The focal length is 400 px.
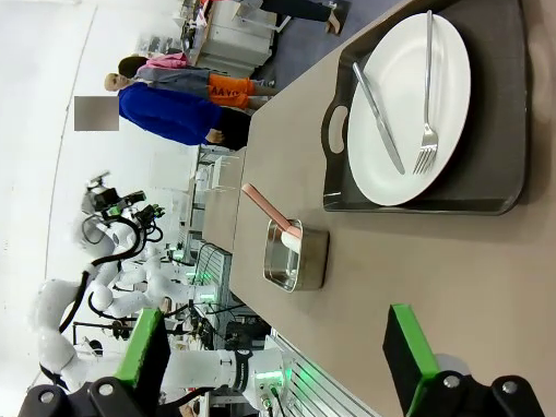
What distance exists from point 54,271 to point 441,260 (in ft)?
15.488

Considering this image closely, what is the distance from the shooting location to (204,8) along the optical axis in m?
3.680

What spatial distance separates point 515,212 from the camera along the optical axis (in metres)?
0.328

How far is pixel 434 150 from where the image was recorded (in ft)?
1.406

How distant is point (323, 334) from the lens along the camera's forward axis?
641 millimetres

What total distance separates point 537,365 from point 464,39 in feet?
1.192

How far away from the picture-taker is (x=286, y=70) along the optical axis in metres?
3.674

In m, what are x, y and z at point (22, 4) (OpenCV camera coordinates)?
(-3.219, -2.560, 3.777)

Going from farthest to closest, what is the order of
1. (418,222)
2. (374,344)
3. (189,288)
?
(189,288) > (374,344) > (418,222)

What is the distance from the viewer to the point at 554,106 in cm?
29.2

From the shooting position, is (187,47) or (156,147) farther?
(156,147)

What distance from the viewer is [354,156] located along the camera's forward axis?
58.3 cm

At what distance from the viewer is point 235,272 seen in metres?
1.235

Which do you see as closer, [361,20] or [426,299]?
[426,299]

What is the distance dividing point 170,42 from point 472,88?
15.909 feet

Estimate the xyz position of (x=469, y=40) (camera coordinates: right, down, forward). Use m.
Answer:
(0.223, -0.197, 0.400)

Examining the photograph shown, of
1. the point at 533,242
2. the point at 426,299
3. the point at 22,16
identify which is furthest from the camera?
the point at 22,16

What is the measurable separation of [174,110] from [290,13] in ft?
3.606

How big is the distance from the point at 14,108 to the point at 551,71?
5.018 meters

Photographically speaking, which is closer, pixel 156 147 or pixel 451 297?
pixel 451 297

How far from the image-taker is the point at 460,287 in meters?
0.381

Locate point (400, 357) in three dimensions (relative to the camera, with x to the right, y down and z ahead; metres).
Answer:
(0.042, 0.051, 0.125)

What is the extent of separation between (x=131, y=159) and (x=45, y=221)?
4.172ft
